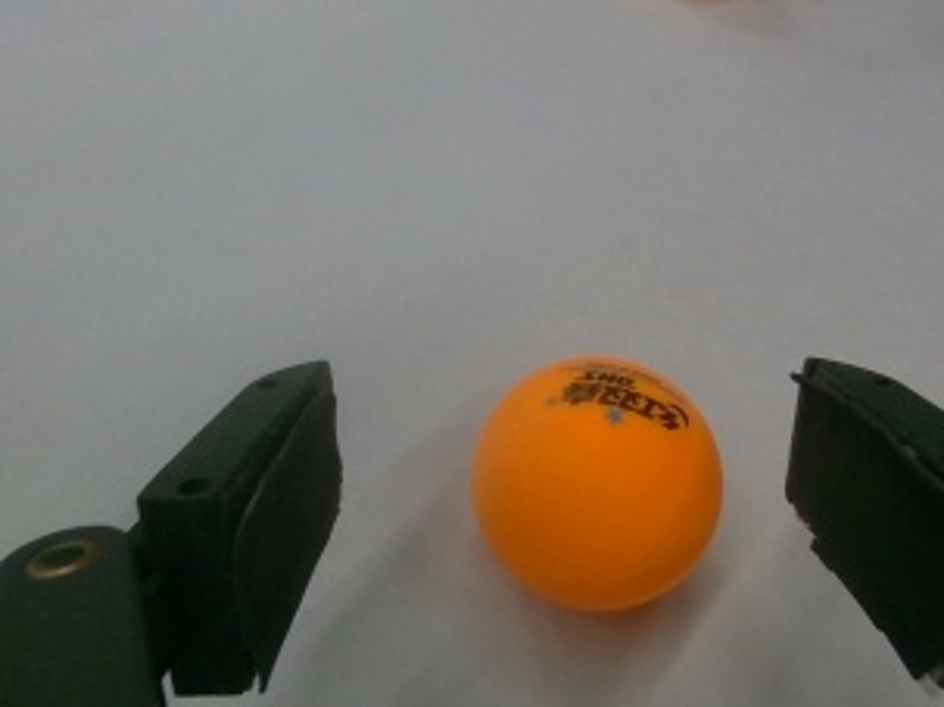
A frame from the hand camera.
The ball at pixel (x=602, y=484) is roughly 3.8 centimetres across.
